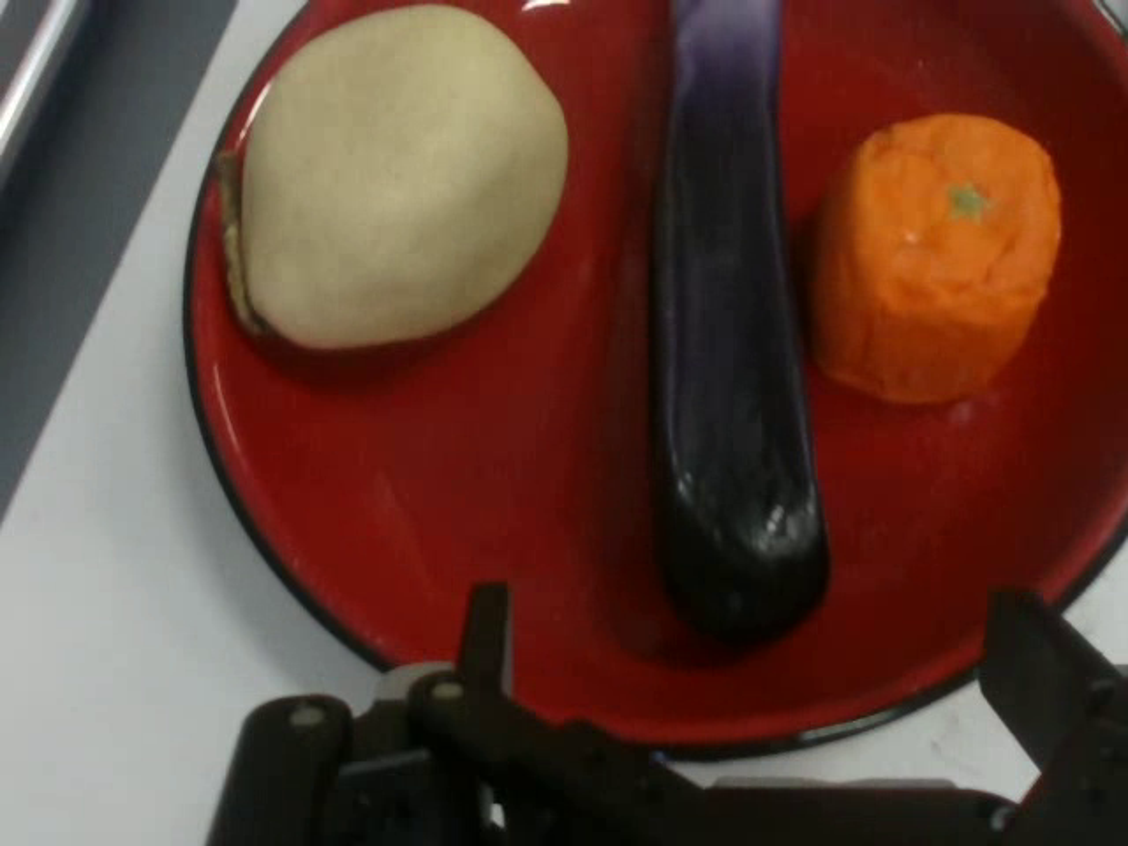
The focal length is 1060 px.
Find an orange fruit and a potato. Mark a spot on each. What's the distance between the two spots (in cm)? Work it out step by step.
Orange fruit: pixel (938, 256), depth ≈ 22.6 cm
Potato: pixel (400, 178), depth ≈ 23.8 cm
Gap in the image plane ≈ 11.7 cm
Depth gap = 23.8 - 22.6 = 1.2 cm
Straight-line distance = sqrt(gap in the image plane^2 + depth gap^2) = sqrt(11.7^2 + 1.2^2) = 11.8 cm
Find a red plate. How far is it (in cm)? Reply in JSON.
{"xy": [474, 459], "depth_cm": 28.1}
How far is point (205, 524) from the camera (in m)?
0.287
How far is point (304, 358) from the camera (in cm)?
28.3
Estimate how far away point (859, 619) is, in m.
0.247
